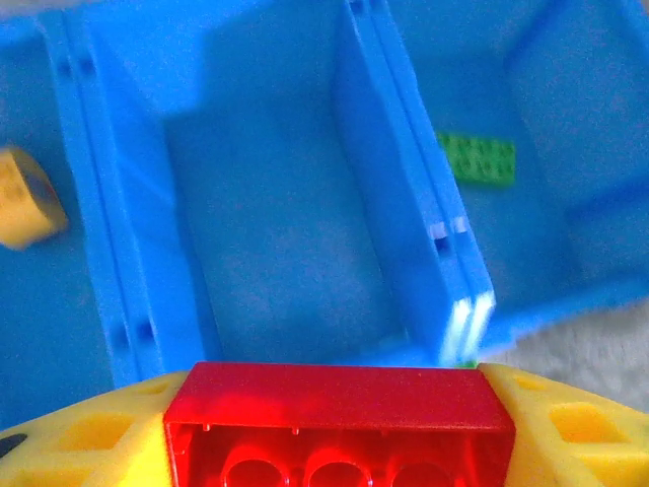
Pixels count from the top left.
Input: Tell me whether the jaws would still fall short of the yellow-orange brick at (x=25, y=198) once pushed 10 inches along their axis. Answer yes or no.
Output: No
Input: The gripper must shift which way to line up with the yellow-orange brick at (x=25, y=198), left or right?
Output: Left
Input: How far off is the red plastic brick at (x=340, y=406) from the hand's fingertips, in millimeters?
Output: 24 millimeters
